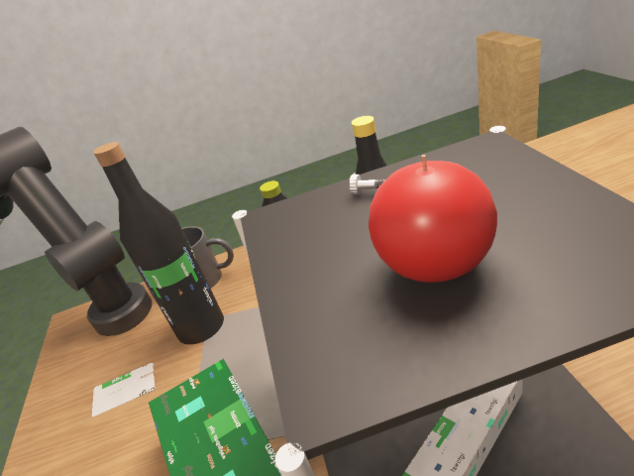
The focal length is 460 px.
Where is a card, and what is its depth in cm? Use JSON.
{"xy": [123, 389], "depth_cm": 63.2}
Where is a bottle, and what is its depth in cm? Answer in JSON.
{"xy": [161, 253], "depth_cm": 58.4}
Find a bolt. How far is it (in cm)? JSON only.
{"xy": [361, 185], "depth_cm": 41.7}
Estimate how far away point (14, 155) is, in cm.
64.2
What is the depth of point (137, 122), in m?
2.72
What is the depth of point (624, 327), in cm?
24.5
